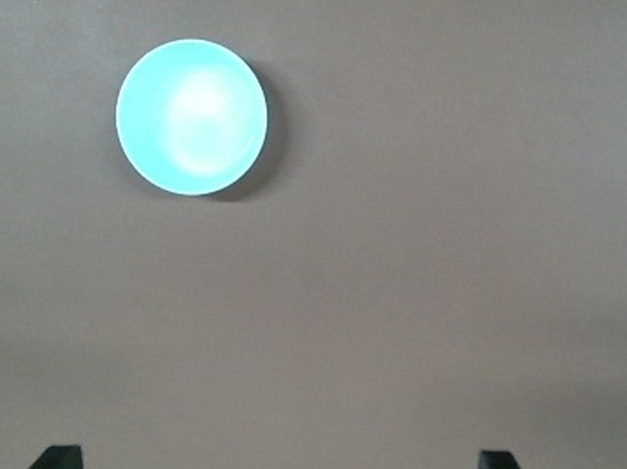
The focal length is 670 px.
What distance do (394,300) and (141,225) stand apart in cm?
22.6

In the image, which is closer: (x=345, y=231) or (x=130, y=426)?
(x=345, y=231)

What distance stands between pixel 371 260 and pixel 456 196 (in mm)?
88

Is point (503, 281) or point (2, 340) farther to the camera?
point (2, 340)

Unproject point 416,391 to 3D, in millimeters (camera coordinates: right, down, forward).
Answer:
(88, 134, 572)

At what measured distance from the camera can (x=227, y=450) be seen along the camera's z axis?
0.596m

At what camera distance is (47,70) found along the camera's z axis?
57.5 cm

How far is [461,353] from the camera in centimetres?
56.5

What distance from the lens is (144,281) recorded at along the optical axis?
1.927ft

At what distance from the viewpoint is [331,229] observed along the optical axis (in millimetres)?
565

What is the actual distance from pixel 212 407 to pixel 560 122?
0.382 meters

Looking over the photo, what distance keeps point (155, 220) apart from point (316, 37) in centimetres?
20.7

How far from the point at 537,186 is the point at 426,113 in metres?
0.108

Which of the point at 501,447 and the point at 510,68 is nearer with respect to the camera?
the point at 510,68

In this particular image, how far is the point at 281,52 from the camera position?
0.553 meters

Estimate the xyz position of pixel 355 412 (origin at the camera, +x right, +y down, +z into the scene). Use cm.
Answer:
(3.7, 15.4, 58.0)

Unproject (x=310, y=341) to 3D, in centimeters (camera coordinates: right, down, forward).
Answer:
(-0.2, 9.2, 57.7)

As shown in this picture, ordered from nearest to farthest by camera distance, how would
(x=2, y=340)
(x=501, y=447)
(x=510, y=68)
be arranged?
(x=510, y=68) → (x=501, y=447) → (x=2, y=340)

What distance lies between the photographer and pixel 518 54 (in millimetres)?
532

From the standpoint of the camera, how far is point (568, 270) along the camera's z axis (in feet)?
1.796

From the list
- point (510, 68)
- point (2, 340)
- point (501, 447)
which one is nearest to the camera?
point (510, 68)

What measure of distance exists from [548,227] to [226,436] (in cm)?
33.0

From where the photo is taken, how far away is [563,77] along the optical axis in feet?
1.741
